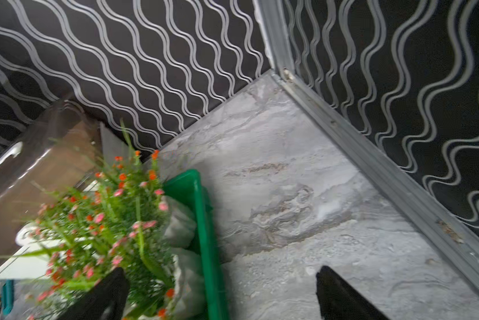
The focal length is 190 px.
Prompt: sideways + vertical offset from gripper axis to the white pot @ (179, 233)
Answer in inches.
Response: 2.9 in left / 5.3 in down

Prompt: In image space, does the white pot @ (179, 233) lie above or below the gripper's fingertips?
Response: above

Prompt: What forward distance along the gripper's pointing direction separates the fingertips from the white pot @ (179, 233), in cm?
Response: 17.1 cm

